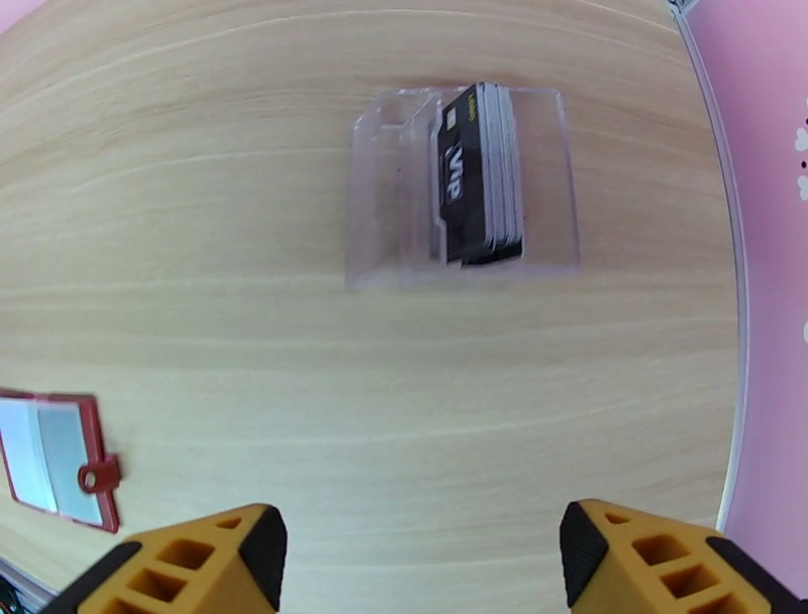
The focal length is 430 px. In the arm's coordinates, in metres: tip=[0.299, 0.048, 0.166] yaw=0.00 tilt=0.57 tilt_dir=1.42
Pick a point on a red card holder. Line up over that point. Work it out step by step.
Red card holder: pixel (96, 476)
Spot straight below the gripper: (399, 421)
Error right in the image ≈ -0.205 m
Error up in the image ≈ -0.045 m
Image right, in the arm's axes = (cos(yaw), sin(yaw)) = (cos(0.00), sin(0.00)) = (1.000, 0.000)
Image up, in the arm's axes = (-sin(yaw), cos(yaw)) = (0.000, 1.000)
Move = error right · image right + error up · image up = -0.205 · (1.000, 0.000) + (-0.045) · (0.000, 1.000) = (-0.205, -0.045) m
Target = tip + move = (0.299, 0.048) + (-0.205, -0.045) = (0.094, 0.003) m
Length of the move = √((-0.205)² + (-0.045)²) = 0.210 m
Lined up before the move (within 0.02 m)? 0.210 ≥ 0.02, so no
